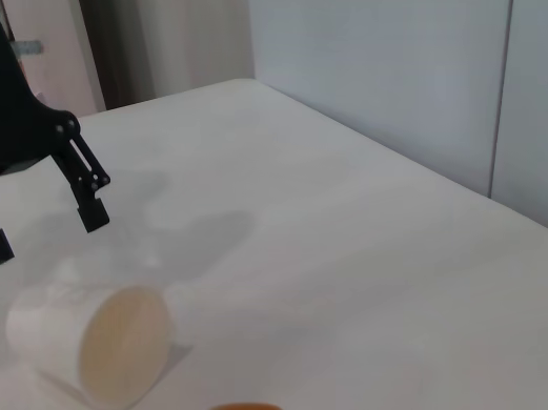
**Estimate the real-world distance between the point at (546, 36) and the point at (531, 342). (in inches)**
About 9.1 inches apart.

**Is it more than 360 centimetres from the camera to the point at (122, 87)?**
nope

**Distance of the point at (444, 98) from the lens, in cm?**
It's about 60.2 centimetres away.

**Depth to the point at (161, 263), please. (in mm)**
Depth: 523 millimetres.

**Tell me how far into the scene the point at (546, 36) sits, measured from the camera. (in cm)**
Around 48.7 centimetres.

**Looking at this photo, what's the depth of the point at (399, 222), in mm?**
Somewhere near 557 millimetres.

